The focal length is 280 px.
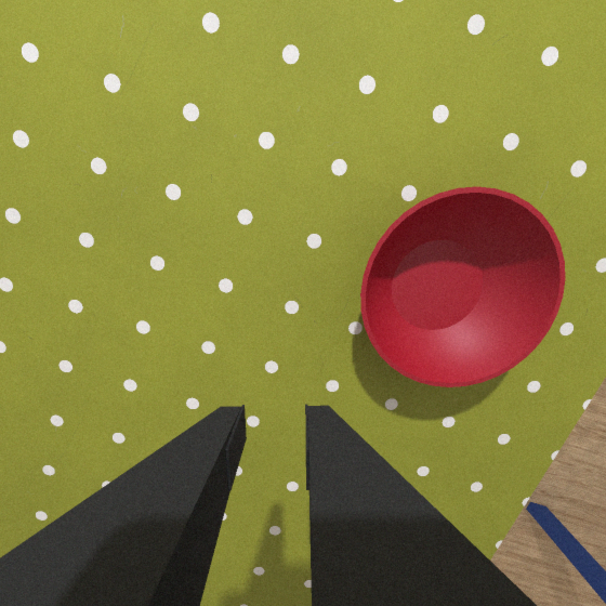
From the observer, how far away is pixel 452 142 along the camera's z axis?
178mm

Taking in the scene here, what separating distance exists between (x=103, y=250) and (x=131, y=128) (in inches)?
3.25

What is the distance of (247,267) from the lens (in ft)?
0.64

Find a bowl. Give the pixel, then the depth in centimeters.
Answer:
[462, 287], 19.4 centimeters

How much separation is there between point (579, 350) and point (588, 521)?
1886 mm

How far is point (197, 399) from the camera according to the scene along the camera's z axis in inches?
8.58

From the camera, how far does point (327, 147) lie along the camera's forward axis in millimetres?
178

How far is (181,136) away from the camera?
0.18 meters

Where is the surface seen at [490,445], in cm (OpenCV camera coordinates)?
(15.5, 11.8, 22.7)

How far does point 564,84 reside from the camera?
6.73 inches

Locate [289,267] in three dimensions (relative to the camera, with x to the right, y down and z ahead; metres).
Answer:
(-0.010, -0.025, 0.195)

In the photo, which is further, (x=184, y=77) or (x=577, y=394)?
(x=577, y=394)

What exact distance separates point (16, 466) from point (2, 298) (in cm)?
14.6

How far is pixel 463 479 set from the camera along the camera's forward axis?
0.23m

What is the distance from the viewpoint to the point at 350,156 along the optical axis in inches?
7.07

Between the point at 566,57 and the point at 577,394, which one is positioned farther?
the point at 577,394

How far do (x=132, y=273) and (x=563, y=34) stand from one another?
313 millimetres
